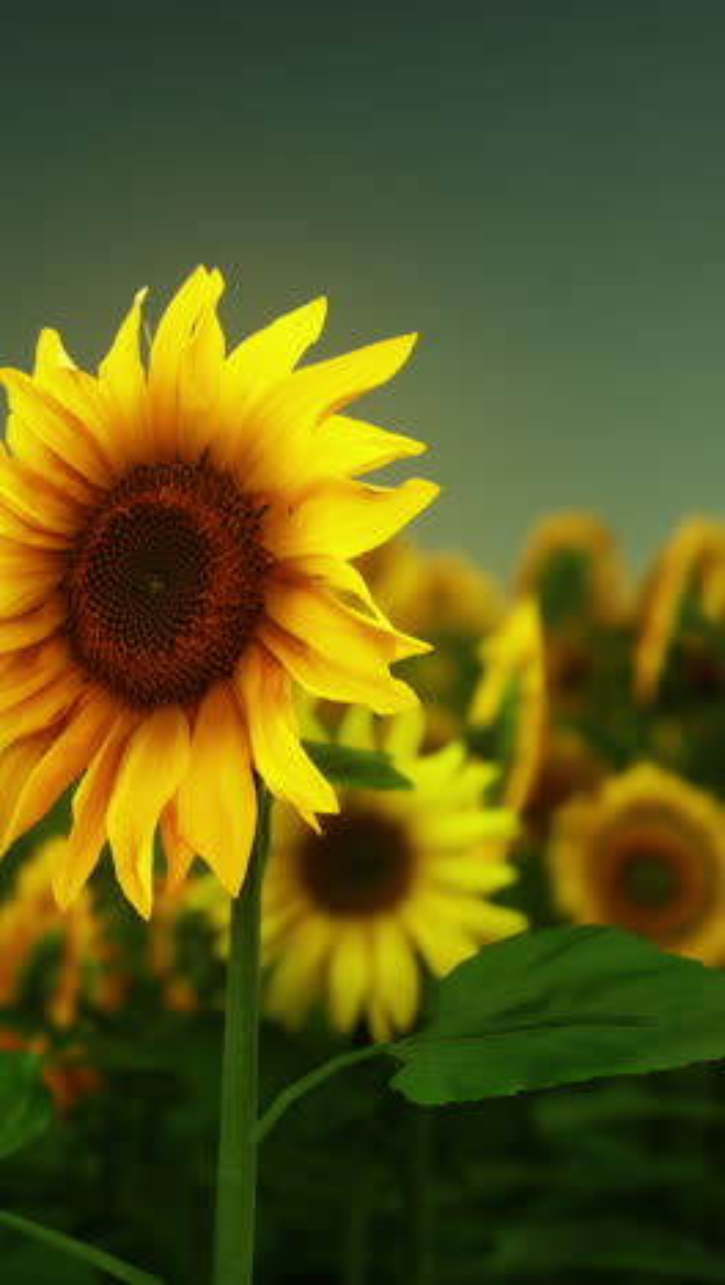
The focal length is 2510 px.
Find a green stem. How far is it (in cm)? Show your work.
Position in the image: (311, 1083)
Endpoints: (256, 1127), (385, 1044)
Span in the image = √((385 − 256)² + (1127 − 1044)²) = 153 px
True span ≈ 5.3 cm
Distance from the camera = focal length × true span ÷ span in the image = 2510 × 5.3 ÷ 153 = 86.9 cm
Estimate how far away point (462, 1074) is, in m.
0.85
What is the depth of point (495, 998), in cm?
90.2
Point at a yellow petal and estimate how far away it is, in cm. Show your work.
Position in the image: (221, 789)
Endpoints: (218, 685), (234, 896)
Span in the image = √((234 − 218)² + (896 − 685)²) = 212 px
True span ≈ 7.4 cm
Distance from the camera = focal length × true span ÷ span in the image = 2510 × 7.4 ÷ 212 = 87.6 cm
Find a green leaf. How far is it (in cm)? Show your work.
Position in the image: (355, 767)
Endpoints: (306, 748), (410, 786)
Span in the image = √((410 − 306)² + (786 − 748)²) = 111 px
True span ≈ 4.0 cm
Distance from the camera = focal length × true span ÷ span in the image = 2510 × 4.0 ÷ 111 = 90.5 cm
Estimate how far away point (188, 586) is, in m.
0.94
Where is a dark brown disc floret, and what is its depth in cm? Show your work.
Position in the image: (166, 583)
Endpoints: (133, 704), (201, 462)
Span in the image = √((201 − 133)² + (704 − 462)²) = 251 px
True span ≈ 9.3 cm
Distance from the camera = focal length × true span ÷ span in the image = 2510 × 9.3 ÷ 251 = 93.0 cm
